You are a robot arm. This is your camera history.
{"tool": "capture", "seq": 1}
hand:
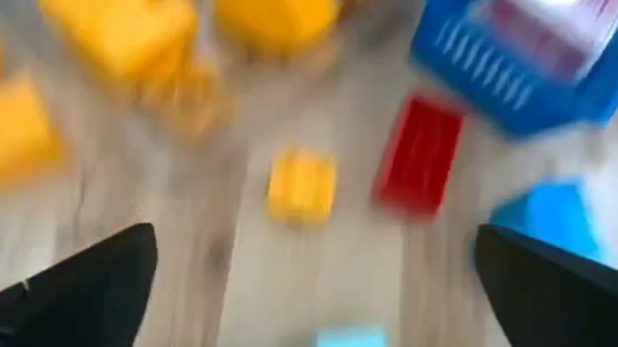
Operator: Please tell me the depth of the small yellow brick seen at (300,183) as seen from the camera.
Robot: about 22.0 cm
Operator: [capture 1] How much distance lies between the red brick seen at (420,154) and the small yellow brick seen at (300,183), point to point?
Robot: about 6.9 cm
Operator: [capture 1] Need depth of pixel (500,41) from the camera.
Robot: about 23.3 cm
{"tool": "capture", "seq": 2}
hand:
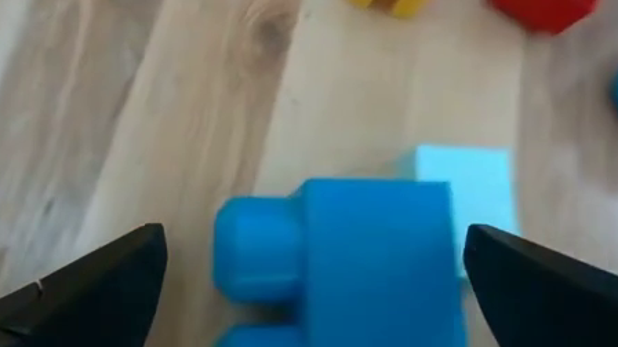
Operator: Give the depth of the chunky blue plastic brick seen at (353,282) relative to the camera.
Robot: about 10.5 cm
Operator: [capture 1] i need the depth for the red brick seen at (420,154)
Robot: about 24.3 cm
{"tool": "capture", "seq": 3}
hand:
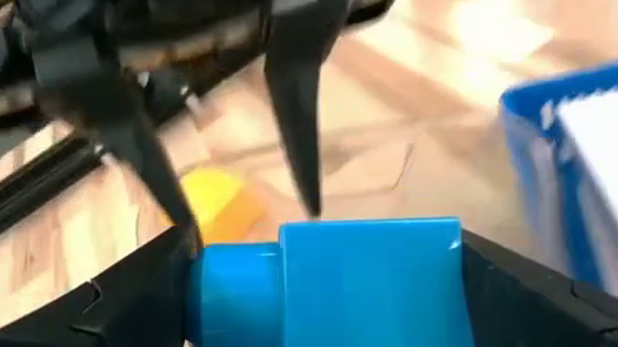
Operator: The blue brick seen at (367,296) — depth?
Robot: about 8.6 cm
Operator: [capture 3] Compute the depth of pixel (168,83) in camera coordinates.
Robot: about 46.9 cm
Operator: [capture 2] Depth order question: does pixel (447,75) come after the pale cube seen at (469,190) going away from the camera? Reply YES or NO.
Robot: YES
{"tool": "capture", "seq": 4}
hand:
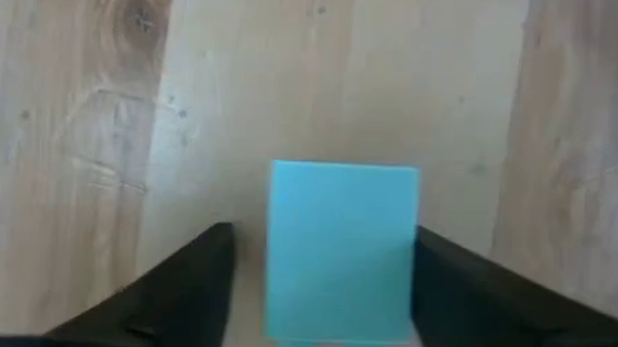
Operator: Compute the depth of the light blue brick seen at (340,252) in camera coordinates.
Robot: about 9.2 cm
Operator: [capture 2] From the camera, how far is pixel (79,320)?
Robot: about 6.7 cm
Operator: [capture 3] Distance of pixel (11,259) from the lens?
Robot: about 41.9 cm
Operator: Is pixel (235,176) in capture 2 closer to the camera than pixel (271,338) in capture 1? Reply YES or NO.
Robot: YES
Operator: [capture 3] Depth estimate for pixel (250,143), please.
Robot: about 39.1 cm
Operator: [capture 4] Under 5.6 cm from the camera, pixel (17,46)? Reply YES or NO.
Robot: NO
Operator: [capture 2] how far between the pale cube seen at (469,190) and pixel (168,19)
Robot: about 10.8 cm
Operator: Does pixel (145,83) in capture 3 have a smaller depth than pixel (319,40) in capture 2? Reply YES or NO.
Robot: NO
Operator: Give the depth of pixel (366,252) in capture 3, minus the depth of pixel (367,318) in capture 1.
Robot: -13.5 cm
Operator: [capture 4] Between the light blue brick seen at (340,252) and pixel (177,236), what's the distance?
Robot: about 4.3 cm
